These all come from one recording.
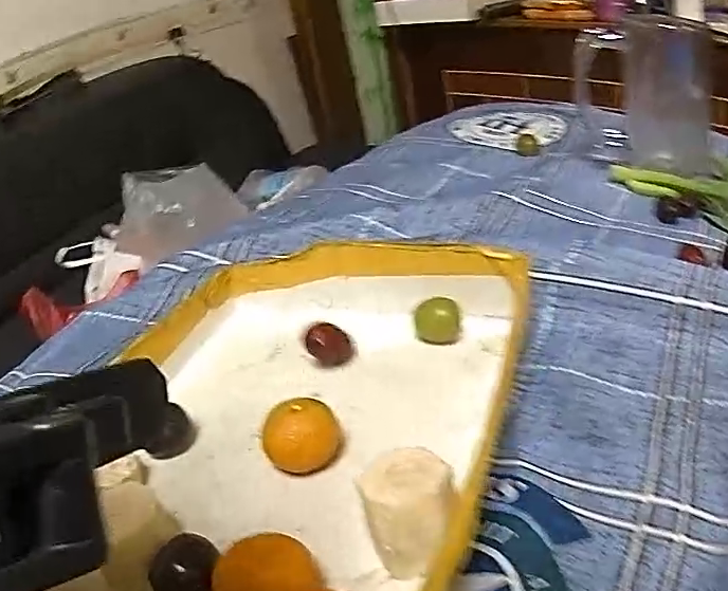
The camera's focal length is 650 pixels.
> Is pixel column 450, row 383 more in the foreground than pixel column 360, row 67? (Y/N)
Y
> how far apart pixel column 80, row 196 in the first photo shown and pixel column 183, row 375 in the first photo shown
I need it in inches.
approximately 34.9 inches
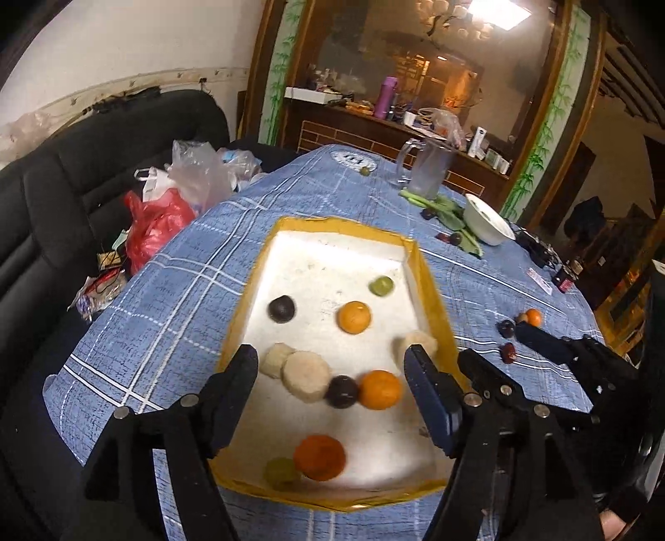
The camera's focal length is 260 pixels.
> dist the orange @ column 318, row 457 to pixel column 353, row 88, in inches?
approximately 60.3 inches
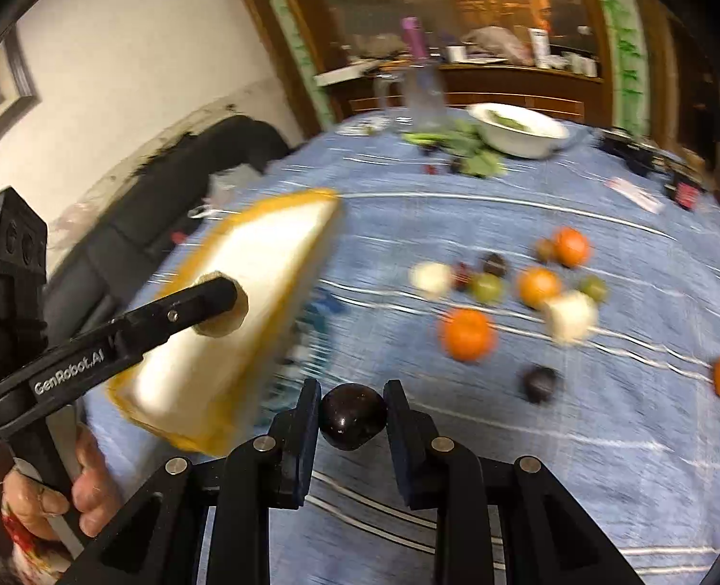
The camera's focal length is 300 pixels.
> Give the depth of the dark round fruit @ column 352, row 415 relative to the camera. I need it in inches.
approximately 3.9 inches
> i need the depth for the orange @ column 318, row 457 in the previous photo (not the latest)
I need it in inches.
approximately 5.4 inches
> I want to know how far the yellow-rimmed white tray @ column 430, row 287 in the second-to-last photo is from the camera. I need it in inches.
approximately 10.9 inches
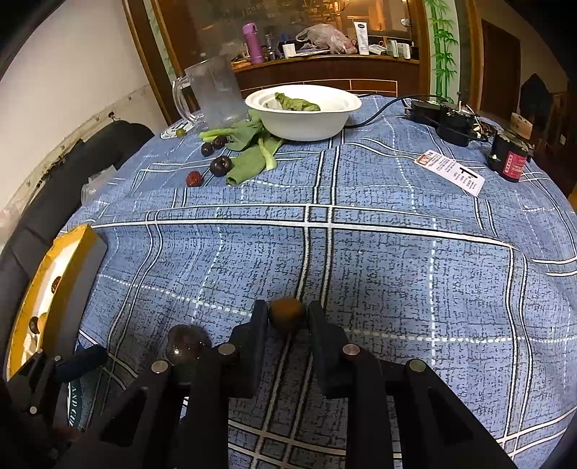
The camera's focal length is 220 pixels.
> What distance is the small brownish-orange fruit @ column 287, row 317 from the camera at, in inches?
approximately 4.6 inches
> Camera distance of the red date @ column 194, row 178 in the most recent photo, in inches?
approximately 9.6 inches
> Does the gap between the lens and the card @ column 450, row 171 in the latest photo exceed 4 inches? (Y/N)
Y
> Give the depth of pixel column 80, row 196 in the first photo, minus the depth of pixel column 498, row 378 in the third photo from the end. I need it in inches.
39.2 inches
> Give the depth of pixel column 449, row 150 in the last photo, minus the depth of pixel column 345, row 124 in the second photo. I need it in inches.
-34.1 inches
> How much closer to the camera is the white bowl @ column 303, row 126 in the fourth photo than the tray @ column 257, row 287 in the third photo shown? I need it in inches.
2.9 inches
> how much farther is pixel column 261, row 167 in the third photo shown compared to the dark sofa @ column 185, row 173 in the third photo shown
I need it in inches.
approximately 8.1 inches
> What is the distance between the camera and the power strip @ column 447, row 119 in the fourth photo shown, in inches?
approximately 8.2 inches
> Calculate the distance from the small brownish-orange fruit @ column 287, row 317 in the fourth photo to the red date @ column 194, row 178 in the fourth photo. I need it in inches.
approximately 8.3 inches
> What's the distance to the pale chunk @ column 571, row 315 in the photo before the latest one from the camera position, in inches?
approximately 6.1 inches
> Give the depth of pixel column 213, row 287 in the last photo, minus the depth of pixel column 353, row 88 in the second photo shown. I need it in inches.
-38.0 inches
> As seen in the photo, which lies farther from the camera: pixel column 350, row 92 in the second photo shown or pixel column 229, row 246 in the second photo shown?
pixel column 350, row 92 in the second photo shown
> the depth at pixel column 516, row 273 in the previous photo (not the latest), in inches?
approximately 8.9 inches
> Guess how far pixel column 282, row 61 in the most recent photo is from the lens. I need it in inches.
approximately 27.4 inches
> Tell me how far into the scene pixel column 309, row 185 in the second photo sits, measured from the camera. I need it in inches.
approximately 17.7 inches
